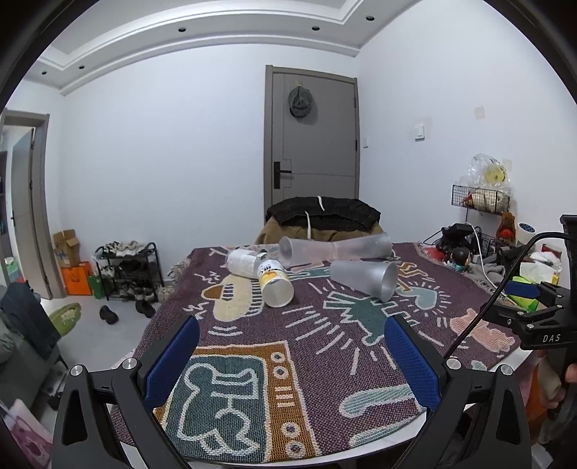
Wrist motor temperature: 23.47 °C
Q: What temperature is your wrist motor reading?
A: 23.47 °C
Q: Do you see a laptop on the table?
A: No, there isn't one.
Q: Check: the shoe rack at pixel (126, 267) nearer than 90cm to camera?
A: No
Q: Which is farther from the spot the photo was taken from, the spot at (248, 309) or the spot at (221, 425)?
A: spot at (248, 309)
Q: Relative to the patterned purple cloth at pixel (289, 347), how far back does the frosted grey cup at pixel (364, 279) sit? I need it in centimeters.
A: 13.2
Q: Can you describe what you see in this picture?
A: Several cups lie on their sides on a patterned purple cloth covering a table, with a dark jacket at the far end, a closed grey door behind it and a shoe rack to the left.
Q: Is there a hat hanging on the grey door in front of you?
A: Yes, there is.
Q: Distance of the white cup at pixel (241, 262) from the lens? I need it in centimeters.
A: 54.1
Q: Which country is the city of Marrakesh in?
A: Marrakesh is in Morocco.
